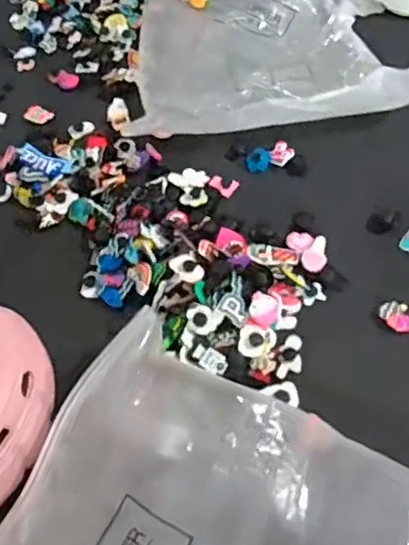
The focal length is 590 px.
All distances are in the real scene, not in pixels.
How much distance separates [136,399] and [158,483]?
0.185ft

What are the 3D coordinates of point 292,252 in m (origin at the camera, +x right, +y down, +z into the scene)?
(0.078, -0.019, 0.521)

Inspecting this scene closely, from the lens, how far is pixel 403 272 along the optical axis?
0.52 metres

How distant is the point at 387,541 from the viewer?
391 mm

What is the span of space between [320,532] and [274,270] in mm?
203

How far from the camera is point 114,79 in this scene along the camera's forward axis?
0.66m

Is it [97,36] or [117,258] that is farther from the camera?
[97,36]

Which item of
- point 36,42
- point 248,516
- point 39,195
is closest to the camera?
point 248,516

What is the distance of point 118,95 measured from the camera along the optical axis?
646mm

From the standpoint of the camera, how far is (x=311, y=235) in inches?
20.98

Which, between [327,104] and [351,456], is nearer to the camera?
[351,456]

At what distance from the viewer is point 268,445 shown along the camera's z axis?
41.0cm

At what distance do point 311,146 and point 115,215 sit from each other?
21.2cm

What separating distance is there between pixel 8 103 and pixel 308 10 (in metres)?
0.38

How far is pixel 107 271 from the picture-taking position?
0.51m

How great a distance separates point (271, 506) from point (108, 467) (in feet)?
0.36

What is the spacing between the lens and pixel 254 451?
0.41 meters

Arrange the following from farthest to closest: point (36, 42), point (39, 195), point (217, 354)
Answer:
point (36, 42) → point (39, 195) → point (217, 354)

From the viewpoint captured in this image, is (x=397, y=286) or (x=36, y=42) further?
(x=36, y=42)

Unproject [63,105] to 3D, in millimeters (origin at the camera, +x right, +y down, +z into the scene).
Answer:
(-159, -190, 651)

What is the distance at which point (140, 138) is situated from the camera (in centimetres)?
59.9

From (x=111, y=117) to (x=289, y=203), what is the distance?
0.729 feet

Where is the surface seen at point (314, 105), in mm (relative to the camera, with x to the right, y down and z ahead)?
(107, -163, 557)
